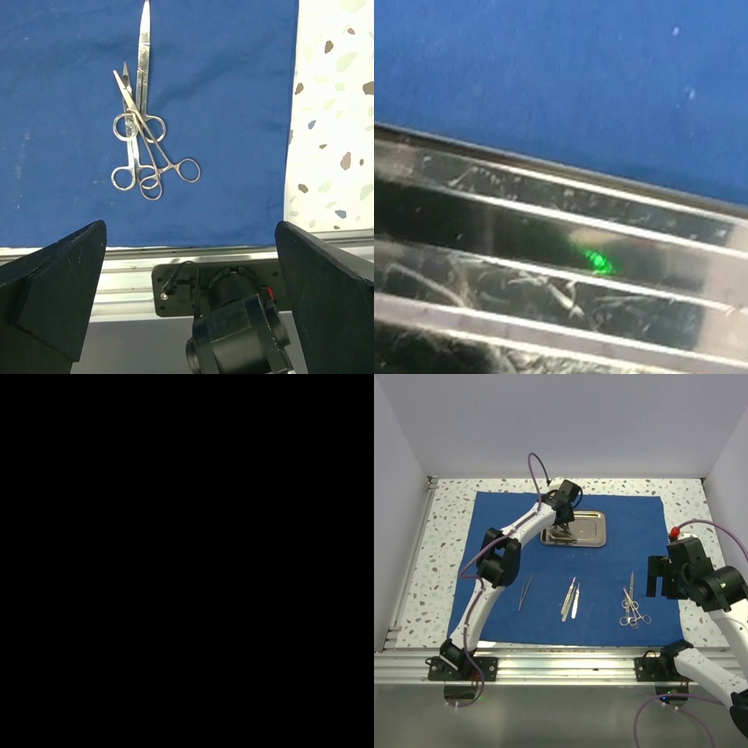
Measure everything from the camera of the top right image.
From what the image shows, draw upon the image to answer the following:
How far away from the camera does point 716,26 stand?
0.552 ft

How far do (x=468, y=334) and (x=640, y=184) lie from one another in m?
0.05

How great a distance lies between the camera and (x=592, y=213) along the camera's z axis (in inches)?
6.29

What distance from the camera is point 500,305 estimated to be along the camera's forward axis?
15.6 centimetres

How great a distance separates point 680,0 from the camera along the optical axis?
0.17 m

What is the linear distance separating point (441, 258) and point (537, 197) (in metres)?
0.02

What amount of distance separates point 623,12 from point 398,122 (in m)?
0.05

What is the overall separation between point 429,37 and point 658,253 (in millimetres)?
68

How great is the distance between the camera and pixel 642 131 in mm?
164

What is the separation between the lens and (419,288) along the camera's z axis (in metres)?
0.15

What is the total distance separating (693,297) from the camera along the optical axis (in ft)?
0.56

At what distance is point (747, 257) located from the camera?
17.1cm

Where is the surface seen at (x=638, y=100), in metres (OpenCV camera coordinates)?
(0.016, -0.018, 0.163)

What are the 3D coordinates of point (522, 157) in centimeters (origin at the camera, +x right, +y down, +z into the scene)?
(-0.8, -0.6, 15.4)

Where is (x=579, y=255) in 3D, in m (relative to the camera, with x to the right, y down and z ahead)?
(0.004, 0.015, 0.161)

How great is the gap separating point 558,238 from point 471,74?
40 mm

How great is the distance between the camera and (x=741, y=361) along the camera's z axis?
17.4 centimetres

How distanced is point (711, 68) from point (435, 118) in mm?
62
